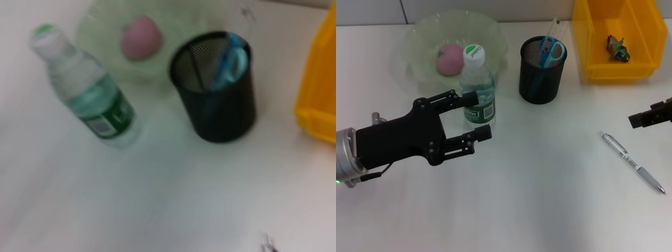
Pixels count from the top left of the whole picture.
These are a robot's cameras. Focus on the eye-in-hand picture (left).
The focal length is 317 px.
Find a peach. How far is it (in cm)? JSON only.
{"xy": [140, 36], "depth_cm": 45.6}
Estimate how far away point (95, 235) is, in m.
0.360
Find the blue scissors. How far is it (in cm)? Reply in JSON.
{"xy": [231, 60], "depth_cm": 32.1}
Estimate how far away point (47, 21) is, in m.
0.626
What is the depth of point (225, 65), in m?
0.327
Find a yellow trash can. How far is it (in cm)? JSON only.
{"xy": [317, 100], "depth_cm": 33.3}
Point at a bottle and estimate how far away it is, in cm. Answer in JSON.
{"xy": [90, 89], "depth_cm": 33.0}
